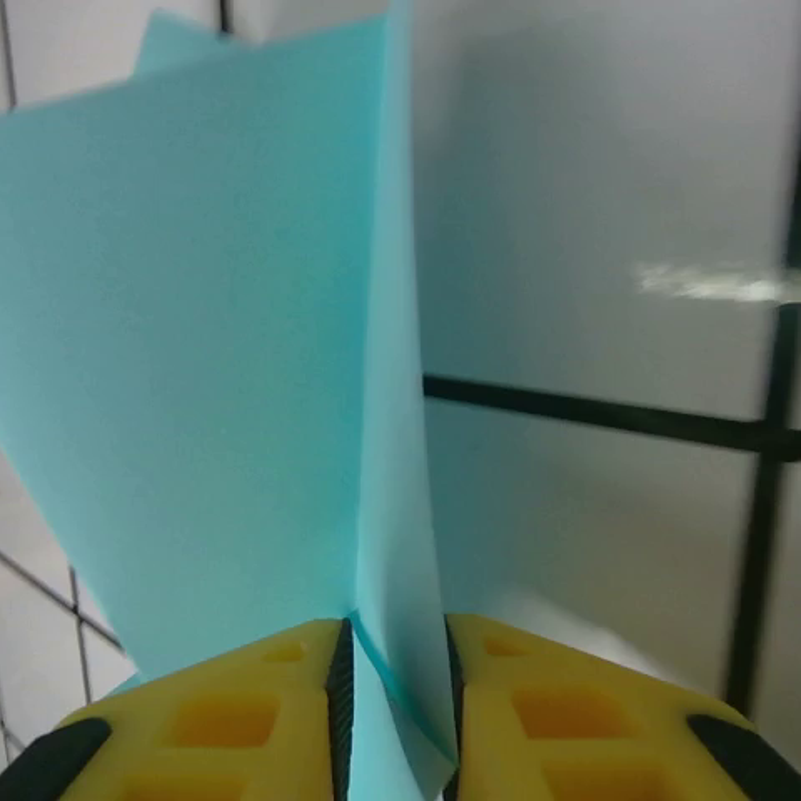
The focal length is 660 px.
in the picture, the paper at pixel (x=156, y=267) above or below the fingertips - above
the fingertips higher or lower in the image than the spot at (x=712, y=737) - higher
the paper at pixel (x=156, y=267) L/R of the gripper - left
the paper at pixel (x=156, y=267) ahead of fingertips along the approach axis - 1.6 cm
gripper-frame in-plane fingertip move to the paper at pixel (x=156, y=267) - left 3.1 cm / up 5.0 cm
